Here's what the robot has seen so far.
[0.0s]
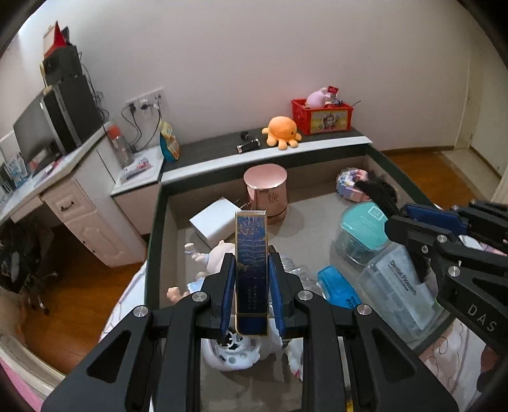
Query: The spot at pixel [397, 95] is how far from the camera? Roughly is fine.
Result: 1060 millimetres
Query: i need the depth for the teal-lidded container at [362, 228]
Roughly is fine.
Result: 156 millimetres
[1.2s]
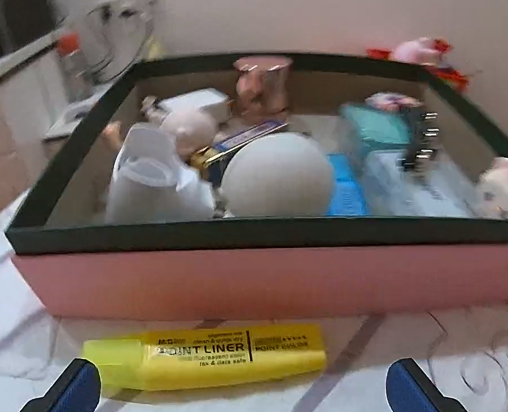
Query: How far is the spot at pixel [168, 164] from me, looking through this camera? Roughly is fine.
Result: 169 millimetres
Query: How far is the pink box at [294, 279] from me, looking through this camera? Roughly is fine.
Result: 126 millimetres
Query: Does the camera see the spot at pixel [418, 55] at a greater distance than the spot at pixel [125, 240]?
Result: yes
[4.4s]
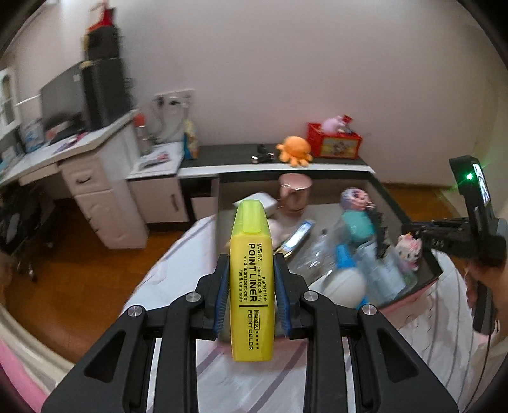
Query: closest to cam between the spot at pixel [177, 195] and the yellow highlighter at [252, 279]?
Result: the yellow highlighter at [252, 279]
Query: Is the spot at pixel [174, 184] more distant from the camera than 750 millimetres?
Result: yes
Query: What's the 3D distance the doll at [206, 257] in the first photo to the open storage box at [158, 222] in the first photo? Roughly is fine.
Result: 63 millimetres
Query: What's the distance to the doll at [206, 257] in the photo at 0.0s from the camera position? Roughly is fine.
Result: 155 millimetres
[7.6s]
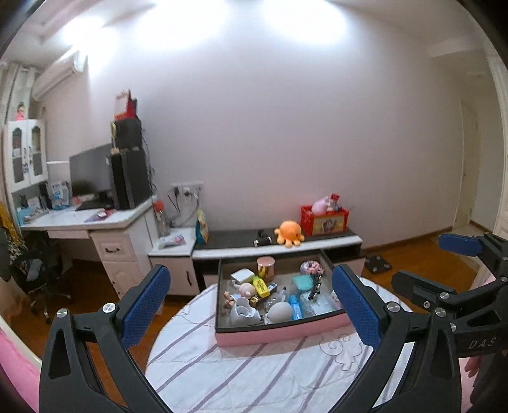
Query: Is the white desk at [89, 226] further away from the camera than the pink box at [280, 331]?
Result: yes
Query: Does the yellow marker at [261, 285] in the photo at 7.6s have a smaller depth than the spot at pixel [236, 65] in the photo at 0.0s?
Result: yes
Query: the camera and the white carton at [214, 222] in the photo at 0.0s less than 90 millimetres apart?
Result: no
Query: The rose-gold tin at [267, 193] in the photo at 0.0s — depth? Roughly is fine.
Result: 190 millimetres
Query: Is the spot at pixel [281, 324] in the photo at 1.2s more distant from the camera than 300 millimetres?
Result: no
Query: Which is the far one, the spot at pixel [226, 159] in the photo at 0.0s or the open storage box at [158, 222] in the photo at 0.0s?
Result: the spot at pixel [226, 159] in the photo at 0.0s
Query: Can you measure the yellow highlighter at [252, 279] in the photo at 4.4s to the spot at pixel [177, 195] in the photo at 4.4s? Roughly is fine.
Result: 994 millimetres
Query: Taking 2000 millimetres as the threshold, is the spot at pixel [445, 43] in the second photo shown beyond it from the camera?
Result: no
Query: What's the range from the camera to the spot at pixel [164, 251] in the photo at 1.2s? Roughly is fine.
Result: 118 millimetres
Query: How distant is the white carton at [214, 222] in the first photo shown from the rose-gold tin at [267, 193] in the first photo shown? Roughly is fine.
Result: 61 millimetres
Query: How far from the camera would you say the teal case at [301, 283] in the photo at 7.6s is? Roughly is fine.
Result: 408 millimetres
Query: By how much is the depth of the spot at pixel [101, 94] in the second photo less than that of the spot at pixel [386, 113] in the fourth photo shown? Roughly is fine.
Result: 185 millimetres
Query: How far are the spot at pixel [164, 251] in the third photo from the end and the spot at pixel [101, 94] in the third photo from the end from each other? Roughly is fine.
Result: 1188 millimetres
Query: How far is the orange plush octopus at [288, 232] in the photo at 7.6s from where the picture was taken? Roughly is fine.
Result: 1240 millimetres
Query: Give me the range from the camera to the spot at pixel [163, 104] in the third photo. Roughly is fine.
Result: 989 millimetres
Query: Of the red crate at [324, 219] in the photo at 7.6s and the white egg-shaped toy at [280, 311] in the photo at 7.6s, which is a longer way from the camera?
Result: the red crate
